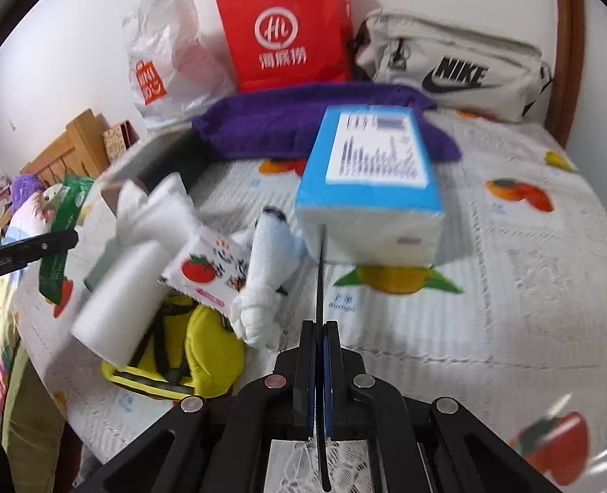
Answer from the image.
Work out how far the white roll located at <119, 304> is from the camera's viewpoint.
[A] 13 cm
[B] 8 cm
A
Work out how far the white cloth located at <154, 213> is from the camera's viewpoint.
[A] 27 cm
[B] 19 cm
B
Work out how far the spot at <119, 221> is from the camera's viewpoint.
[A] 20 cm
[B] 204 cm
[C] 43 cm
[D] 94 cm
A
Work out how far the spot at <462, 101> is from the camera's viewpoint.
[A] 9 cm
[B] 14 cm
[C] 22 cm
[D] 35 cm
D
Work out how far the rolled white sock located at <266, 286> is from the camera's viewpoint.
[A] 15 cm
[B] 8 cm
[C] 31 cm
A
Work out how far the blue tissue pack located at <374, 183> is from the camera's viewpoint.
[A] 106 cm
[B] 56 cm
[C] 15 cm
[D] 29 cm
C
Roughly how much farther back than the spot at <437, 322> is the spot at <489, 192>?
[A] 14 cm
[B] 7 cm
B
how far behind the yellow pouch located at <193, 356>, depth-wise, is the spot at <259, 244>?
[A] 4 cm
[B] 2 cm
A
